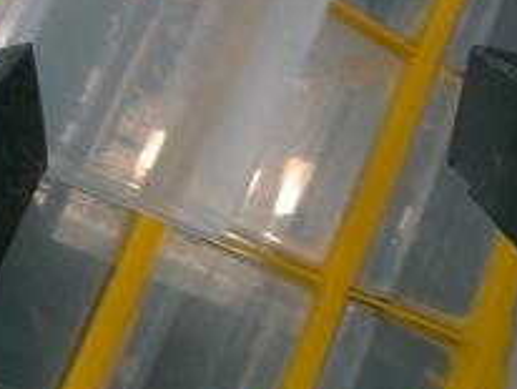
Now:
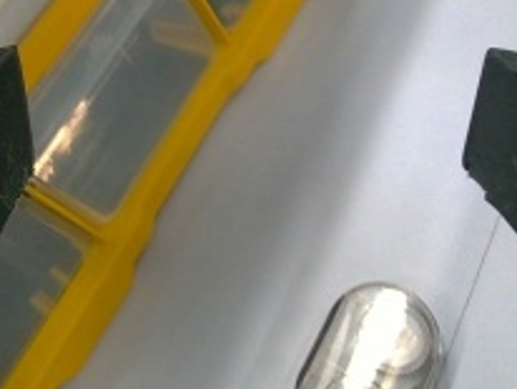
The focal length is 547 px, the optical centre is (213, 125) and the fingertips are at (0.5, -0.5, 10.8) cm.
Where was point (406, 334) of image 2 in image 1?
out of view
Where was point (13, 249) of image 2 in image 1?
[384, 355]
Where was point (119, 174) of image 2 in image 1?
[462, 277]
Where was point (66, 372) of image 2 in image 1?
out of view
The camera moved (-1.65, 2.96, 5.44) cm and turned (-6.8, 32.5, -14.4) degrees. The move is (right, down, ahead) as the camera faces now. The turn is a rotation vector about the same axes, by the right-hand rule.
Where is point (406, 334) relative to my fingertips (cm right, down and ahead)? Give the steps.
Match in image 1: out of view, so can't triangulate
Depth by eye: about 19.2 cm
Right of the camera = (x - centre x) * depth / focal length = (406 - 213) * 19.2 / 547 = 6.8 cm
Down from the camera = (y - centre y) * depth / focal length = (334 - 125) * 19.2 / 547 = 7.3 cm
Offset = (right, down, depth) - fingertips = (6.8, 7.3, 19.2) - (0.5, -0.5, 10.8) = (6.3, 7.8, 8.4) cm
If I closed now, would that point be between the fingertips? no
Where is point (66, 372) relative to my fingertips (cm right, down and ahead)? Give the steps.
Match in image 1: out of view, so can't triangulate
Depth by eye: about 24.9 cm
Right of the camera = (x - centre x) * depth / focal length = (66 - 213) * 24.9 / 547 = -6.7 cm
Down from the camera = (y - centre y) * depth / focal length = (372 - 125) * 24.9 / 547 = 11.2 cm
Offset = (right, down, depth) - fingertips = (-6.7, 11.2, 24.9) - (0.5, -0.5, 10.8) = (-7.2, 11.7, 14.1) cm
If I closed now, would that point be between the fingertips? no
